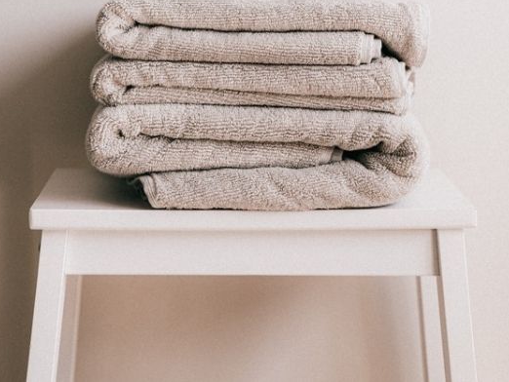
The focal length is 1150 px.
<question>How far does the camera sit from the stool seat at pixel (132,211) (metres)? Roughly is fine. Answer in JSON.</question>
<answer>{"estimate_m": 0.94}</answer>
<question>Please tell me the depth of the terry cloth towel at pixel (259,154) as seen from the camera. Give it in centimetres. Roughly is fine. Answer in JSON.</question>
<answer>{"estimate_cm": 96}</answer>
